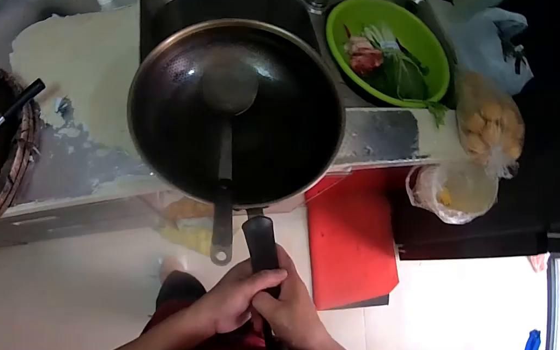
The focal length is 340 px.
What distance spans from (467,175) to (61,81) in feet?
3.107

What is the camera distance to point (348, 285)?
1.277 meters

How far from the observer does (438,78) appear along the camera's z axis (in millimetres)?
755

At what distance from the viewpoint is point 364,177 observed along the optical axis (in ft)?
4.654

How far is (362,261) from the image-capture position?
1.329 metres

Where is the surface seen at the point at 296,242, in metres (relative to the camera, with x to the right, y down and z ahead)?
(0.067, 0.264, 1.306)

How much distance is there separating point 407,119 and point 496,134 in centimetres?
19.1

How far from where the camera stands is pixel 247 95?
575 millimetres

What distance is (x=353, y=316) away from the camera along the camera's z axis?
4.173ft

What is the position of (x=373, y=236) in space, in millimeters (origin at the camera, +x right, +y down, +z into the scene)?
(398, 247, 1368)

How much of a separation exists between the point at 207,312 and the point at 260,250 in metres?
0.106

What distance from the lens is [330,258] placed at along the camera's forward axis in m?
1.285

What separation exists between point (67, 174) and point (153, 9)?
0.404 metres

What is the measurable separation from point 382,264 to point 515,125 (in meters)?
0.942

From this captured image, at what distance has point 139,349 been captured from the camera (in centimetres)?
31.9

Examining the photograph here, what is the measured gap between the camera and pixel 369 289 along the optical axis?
130.2cm

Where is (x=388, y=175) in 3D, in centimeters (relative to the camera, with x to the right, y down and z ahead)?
(49.7, -0.9, 148.4)
